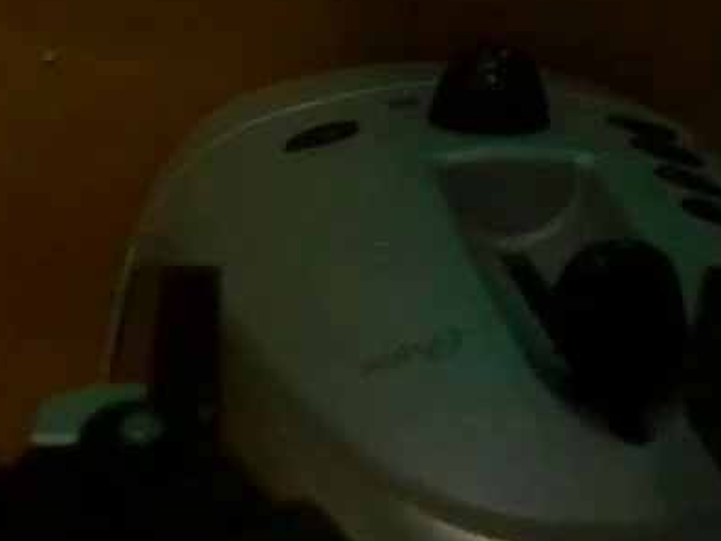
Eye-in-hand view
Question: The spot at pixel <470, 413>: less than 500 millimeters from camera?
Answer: Yes

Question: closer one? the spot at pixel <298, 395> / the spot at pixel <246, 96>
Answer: The spot at pixel <298, 395>

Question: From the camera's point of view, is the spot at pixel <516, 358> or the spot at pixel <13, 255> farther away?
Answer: The spot at pixel <13, 255>

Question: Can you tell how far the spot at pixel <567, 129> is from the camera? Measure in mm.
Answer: About 293 millimeters

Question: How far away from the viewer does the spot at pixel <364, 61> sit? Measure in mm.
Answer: About 353 millimeters

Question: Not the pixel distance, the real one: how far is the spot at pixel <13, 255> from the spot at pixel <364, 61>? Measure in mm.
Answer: About 109 millimeters

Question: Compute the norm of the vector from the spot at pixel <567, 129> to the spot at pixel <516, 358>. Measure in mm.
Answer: About 84 millimeters

